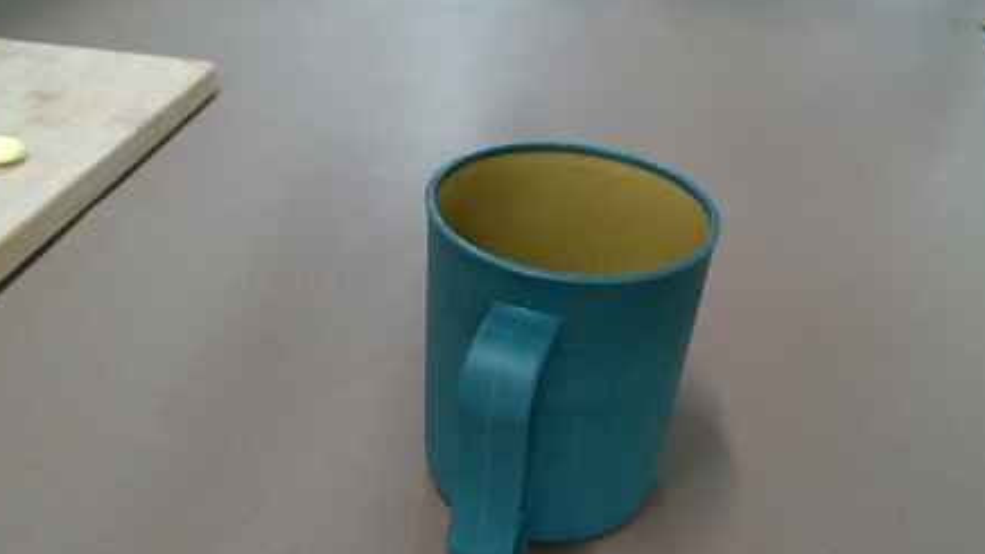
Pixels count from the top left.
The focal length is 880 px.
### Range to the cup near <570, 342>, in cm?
21.5cm.

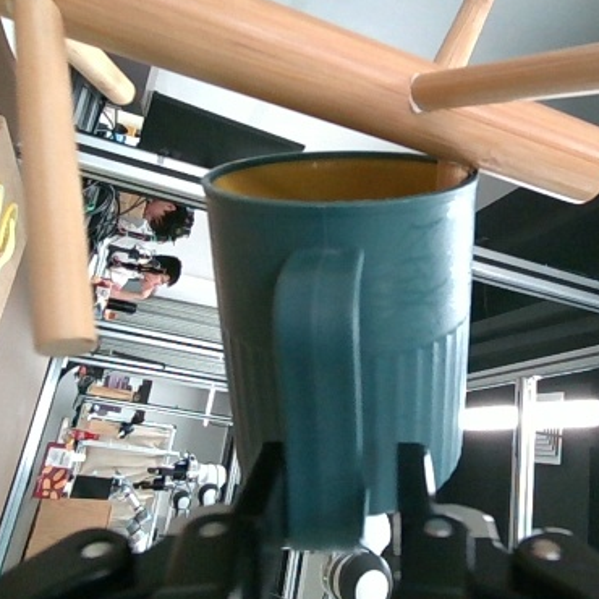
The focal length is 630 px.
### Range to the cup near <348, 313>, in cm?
12.5cm.

